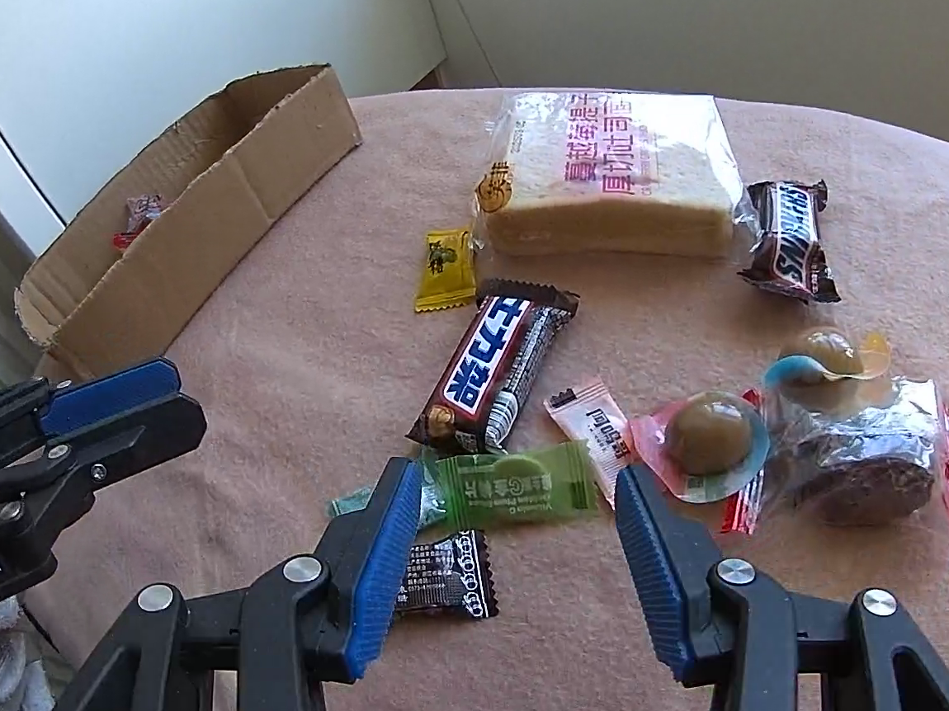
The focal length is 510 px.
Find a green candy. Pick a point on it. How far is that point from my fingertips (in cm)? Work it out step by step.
Where the fingertips would meet: at (515, 484), depth ≈ 12.9 cm
Green candy: at (513, 494), depth ≈ 14.9 cm
Ahead = object depth − fingertip depth = 14.9 − 12.9 = 2.0 cm
Right of the fingertips ≈ 0.0 cm
Down from the fingertips ≈ 0.9 cm
Straight-line distance = √(ahead² + right² + down²) = √(2.0² + 0.0² + 0.9²) = 2.2 cm
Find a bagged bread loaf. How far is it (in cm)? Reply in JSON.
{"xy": [611, 186], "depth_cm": 19.3}
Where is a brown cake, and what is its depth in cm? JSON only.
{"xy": [868, 459], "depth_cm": 11.0}
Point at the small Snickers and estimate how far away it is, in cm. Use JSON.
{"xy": [790, 240], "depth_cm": 17.5}
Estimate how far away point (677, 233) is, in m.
0.193
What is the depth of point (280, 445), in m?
0.187
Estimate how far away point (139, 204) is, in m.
0.290
